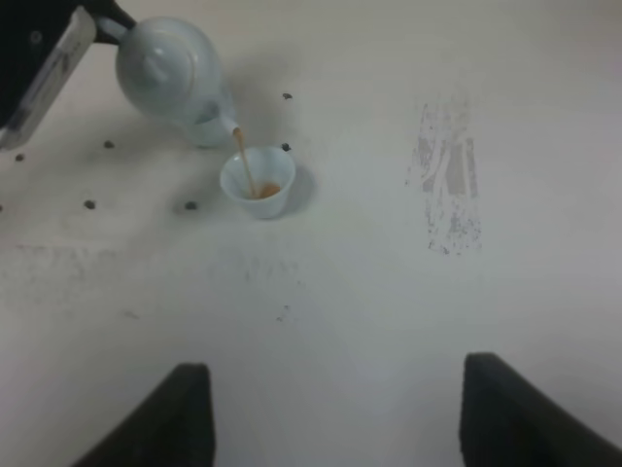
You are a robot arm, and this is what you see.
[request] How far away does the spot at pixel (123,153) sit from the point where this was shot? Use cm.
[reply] roughly 53.6 cm
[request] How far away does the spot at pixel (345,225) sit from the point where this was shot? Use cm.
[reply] roughly 46.9 cm
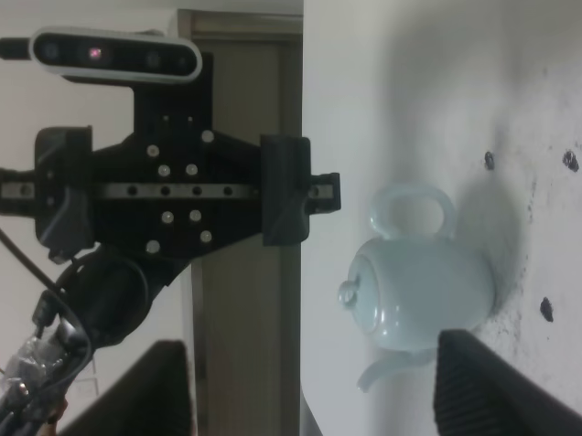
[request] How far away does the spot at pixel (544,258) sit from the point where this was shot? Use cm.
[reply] roughly 29.8 cm
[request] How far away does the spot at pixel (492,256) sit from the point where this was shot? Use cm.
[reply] roughly 33.9 cm
